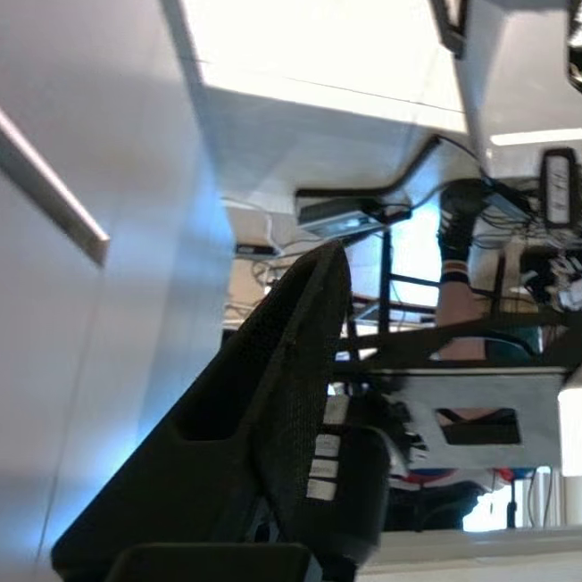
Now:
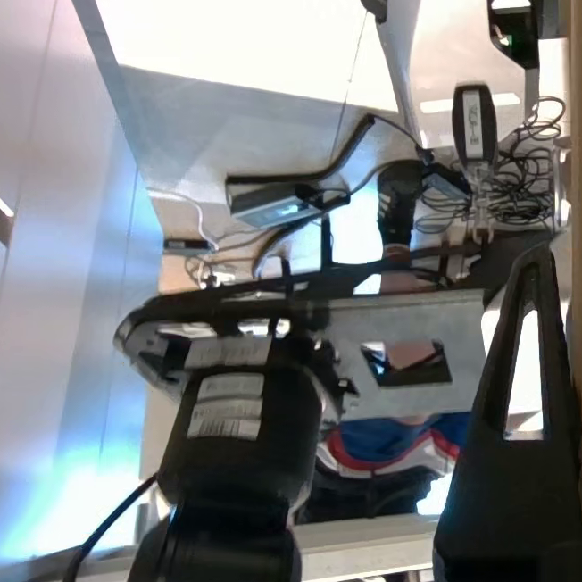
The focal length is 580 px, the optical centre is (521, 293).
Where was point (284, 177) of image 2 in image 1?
[350, 191]
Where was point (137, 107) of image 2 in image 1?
[218, 124]
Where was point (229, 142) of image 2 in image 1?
[301, 157]
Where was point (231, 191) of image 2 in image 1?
[300, 203]
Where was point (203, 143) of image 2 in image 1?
[276, 157]
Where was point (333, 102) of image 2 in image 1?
[401, 122]
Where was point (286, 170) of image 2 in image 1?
[353, 184]
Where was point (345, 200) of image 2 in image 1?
[407, 215]
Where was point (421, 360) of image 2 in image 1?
[489, 414]
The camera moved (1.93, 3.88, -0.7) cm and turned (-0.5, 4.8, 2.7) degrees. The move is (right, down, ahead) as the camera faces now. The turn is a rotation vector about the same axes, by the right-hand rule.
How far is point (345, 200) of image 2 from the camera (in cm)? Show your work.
Match in image 1: (407, 215)
Lens distortion: small
With the camera's turn undone = (407, 215) rotated by (0.5, -4.8, -2.7) degrees = (352, 215)
Parallax in y = 215 - 200 = 15 px
Pixels from centre = 215 - 293 = -78 px
Depth = (focal length * move down - pixels from centre * move ahead) / parallax = (580 * 3.88 - (-78) * (-0.7)) / 15 = (2250.4 - 54.6) / 15 = 2195.8 / 15 = 146.4 cm
